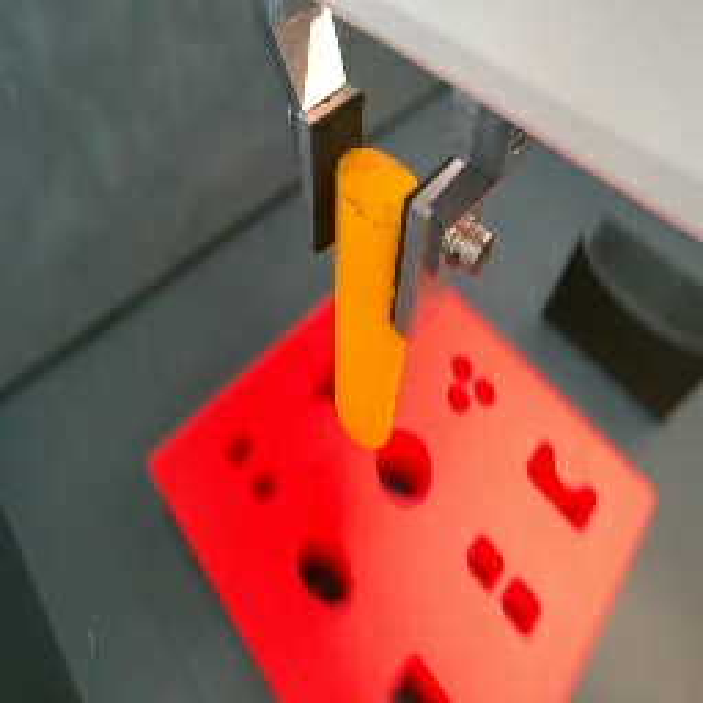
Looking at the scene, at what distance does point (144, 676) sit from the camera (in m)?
0.249

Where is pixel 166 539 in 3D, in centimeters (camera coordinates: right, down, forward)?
(-11.8, 9.3, 28.5)

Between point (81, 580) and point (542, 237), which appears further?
point (542, 237)

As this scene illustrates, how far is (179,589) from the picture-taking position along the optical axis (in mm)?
272

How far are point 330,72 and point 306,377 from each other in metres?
0.182

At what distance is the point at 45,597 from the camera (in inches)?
10.44

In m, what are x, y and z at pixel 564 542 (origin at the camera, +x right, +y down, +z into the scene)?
(0.131, 0.083, 0.253)

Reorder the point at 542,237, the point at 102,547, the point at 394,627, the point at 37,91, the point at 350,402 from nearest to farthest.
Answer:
the point at 350,402 < the point at 394,627 < the point at 102,547 < the point at 37,91 < the point at 542,237

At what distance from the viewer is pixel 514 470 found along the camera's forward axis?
271 millimetres

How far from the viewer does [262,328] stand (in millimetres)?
369

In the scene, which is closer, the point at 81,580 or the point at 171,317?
the point at 81,580

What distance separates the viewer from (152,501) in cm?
29.6

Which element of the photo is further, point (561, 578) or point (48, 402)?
point (48, 402)

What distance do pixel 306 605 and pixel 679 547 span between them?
273 millimetres

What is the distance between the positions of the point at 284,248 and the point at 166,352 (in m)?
0.131

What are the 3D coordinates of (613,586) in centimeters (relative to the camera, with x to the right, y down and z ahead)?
(15.4, 9.9, 24.3)

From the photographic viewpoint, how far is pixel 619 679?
266 millimetres

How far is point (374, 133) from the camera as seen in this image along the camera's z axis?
49.7 cm

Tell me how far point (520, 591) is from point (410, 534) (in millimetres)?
67

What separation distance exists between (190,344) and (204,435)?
0.106m

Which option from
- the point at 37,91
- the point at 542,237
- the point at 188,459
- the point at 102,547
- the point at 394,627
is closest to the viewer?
the point at 394,627

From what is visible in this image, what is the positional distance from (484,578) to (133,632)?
215 millimetres

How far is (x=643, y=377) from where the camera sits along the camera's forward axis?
0.347m
